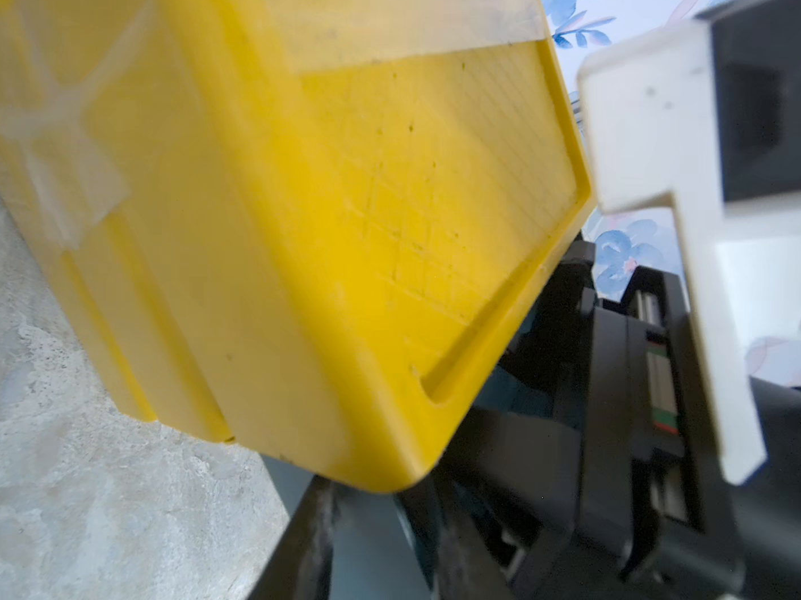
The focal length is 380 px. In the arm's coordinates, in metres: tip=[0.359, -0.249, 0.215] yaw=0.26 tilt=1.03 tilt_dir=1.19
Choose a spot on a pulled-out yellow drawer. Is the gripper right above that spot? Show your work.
Pulled-out yellow drawer: pixel (265, 116)
Spot straight below the gripper: (148, 427)
Error right in the picture ≈ -0.054 m (measured in the arm's xy plane; from this camera angle, the point appears right of the landing spot)
Error up in the picture ≈ 0.054 m
Picture right, in the arm's axes = (cos(yaw), sin(yaw)) = (cos(0.26), sin(0.26)) = (0.966, 0.257)
Picture up, in the arm's axes = (-sin(yaw), cos(yaw)) = (-0.257, 0.966)
Move = error right × picture right + error up × picture up = -0.054 × (0.966, 0.257) + 0.054 × (-0.257, 0.966) = (-0.066, 0.038) m
Target = tip + move = (0.359, -0.249) + (-0.066, 0.038) = (0.293, -0.211) m
Length of the move = √((-0.066)² + 0.038²) = 0.076 m
Lined up (within 0.02 m)? 0.076 ≥ 0.02, so no
